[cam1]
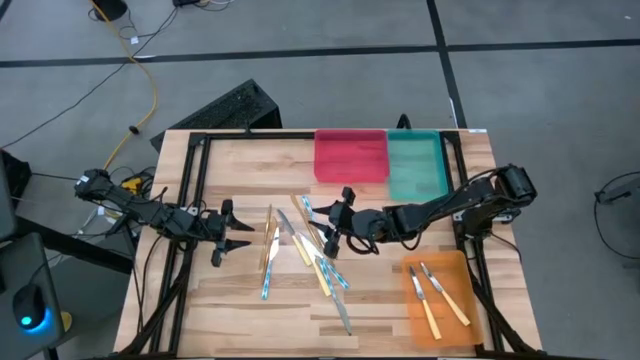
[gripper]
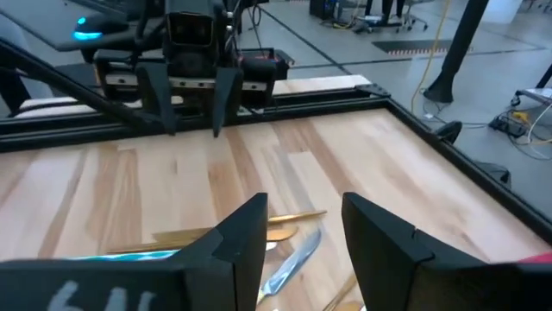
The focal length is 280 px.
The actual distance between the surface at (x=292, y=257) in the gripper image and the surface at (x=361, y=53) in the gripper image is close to 375 centimetres.
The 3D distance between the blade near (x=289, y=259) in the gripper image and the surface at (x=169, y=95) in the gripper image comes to 22 centimetres.
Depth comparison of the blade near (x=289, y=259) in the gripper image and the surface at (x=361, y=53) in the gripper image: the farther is the surface at (x=361, y=53) in the gripper image.
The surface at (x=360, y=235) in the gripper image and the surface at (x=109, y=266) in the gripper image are 7 centimetres apart.
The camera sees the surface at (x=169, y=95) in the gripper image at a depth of 28 centimetres.
